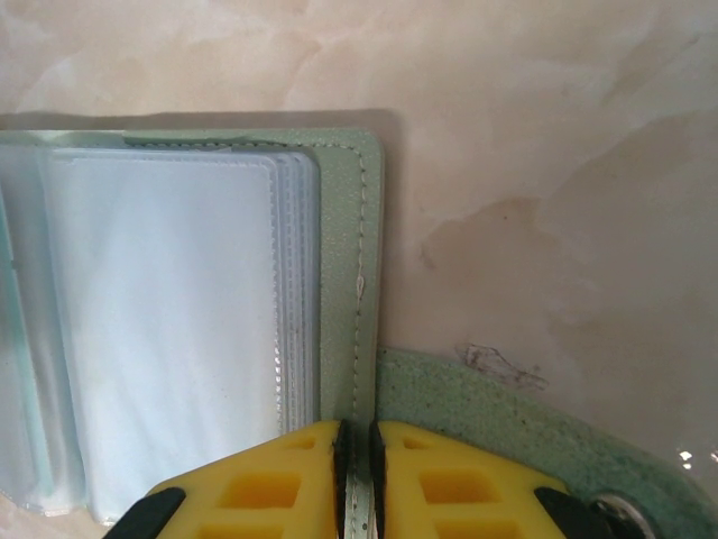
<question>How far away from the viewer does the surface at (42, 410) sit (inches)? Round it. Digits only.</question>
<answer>5</answer>
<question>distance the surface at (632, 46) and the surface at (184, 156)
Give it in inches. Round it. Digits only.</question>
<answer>3</answer>
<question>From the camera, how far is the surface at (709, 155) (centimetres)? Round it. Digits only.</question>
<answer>6</answer>
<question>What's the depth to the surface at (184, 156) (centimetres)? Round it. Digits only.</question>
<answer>9</answer>
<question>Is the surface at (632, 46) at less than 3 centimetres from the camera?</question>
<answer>No.</answer>
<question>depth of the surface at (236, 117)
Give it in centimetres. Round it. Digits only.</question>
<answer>9</answer>
